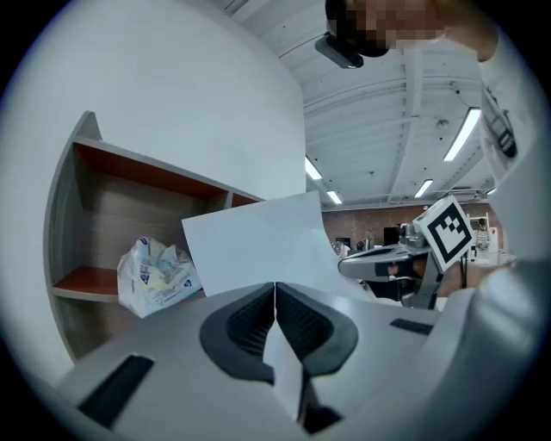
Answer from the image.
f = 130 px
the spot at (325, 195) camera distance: 3.99 m
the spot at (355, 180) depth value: 3.10 m
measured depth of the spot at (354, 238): 4.22 m
